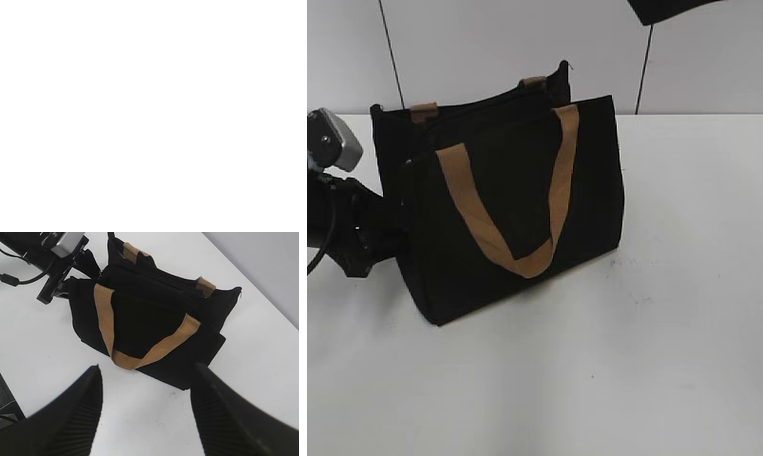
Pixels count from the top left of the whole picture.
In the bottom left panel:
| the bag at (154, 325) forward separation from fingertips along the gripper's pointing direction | 208 mm. |
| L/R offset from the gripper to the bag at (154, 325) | Right by 13 mm. |
